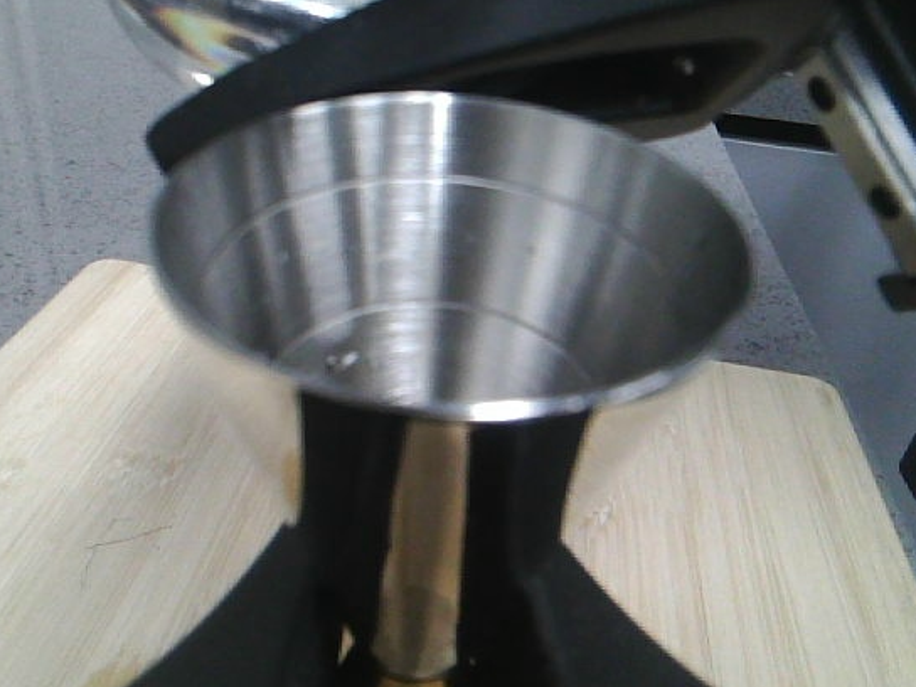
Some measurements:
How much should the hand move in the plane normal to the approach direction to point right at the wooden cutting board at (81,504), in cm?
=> left by 8.6, then down by 5.5
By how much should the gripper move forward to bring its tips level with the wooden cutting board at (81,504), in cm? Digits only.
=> 9.1
